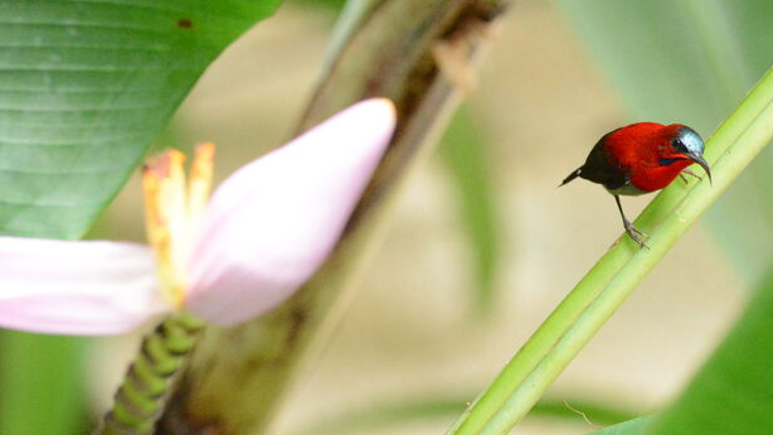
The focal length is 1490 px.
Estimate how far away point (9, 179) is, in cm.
93.9
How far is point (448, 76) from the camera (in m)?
1.039
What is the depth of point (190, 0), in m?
0.948
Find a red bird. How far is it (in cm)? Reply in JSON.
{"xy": [641, 162], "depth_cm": 84.2}
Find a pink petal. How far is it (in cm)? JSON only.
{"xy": [285, 213], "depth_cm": 78.9}
